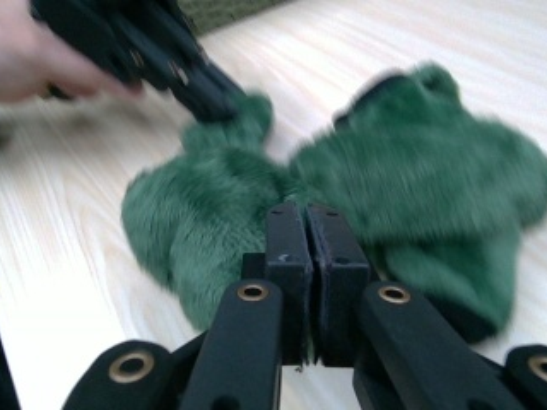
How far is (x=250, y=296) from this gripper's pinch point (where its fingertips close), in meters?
0.045

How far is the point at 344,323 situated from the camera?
75 mm

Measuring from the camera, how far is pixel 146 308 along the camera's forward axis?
0.200 m

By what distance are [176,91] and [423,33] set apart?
10.21 inches

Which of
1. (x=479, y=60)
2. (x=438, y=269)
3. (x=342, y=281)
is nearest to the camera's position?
(x=342, y=281)

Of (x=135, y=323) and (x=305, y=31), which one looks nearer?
(x=135, y=323)

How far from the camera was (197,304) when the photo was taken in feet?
0.418

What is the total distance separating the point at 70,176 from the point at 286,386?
21.1 cm

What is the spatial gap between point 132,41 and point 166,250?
133mm

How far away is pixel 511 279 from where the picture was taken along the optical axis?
15.4 cm

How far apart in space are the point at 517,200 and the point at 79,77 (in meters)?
0.242

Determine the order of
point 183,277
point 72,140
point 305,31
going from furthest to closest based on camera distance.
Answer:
point 305,31
point 72,140
point 183,277

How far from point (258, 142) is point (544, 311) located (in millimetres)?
177

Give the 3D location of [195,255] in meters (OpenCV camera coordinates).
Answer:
(-0.027, 0.018, 0.129)

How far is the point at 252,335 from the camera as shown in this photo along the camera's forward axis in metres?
0.058

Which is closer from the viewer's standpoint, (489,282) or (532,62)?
(489,282)

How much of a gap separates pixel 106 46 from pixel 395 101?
0.160 metres

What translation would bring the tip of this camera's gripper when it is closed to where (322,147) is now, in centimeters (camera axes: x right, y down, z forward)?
(1.5, -3.1, 5.0)

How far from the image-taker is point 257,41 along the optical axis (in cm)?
37.0

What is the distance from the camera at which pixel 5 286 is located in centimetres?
21.4

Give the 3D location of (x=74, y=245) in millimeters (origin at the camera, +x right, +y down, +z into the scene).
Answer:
(-125, 25, 230)

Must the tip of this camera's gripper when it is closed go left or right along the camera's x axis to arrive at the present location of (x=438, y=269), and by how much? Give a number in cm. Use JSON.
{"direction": "right", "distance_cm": 6.1}

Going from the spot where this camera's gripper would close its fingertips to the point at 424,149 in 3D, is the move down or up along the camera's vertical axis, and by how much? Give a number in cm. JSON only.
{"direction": "up", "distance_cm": 2.9}

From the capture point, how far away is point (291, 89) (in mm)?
314

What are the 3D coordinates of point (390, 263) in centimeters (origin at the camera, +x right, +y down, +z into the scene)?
(5.0, 2.5, 16.0)

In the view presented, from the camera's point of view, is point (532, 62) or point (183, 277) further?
point (532, 62)

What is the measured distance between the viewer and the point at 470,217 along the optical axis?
0.480 ft
